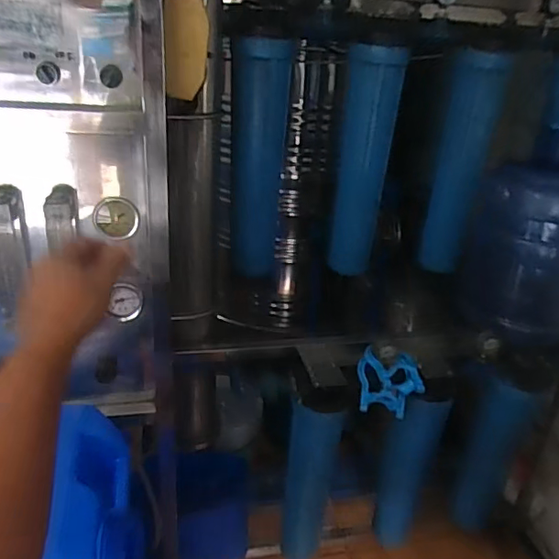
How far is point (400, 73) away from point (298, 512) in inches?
41.38

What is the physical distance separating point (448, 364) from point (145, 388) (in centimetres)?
70.7

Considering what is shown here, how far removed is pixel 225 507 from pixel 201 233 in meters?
0.824

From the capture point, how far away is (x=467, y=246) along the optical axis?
1.417 metres

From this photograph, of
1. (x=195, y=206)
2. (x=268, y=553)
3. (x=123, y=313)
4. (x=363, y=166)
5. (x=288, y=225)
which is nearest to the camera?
(x=123, y=313)

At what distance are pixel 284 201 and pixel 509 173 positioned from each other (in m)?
1.180

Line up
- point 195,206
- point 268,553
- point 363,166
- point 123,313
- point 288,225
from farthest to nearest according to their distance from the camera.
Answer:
point 288,225
point 268,553
point 363,166
point 195,206
point 123,313

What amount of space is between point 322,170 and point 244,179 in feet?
3.596

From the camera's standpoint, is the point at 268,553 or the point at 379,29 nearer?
the point at 379,29

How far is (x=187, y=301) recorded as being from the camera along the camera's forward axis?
3.846ft

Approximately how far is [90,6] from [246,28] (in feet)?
1.511

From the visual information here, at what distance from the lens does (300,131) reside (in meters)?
2.178

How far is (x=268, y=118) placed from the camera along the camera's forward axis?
1134 millimetres

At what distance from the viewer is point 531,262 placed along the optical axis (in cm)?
123.7

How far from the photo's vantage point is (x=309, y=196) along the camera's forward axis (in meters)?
2.283

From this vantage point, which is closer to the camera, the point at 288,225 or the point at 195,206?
the point at 195,206

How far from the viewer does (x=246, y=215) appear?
1.233 metres

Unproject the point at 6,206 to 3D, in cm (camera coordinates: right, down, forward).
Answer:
(-39.4, -10.5, 76.5)

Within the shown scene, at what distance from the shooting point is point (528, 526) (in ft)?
6.143

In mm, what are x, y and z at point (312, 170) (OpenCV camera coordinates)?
(142, -460, 2240)

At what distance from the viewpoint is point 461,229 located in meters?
1.387

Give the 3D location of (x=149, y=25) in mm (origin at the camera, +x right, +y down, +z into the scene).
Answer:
(-173, -338, 704)

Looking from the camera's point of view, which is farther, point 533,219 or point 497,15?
point 497,15
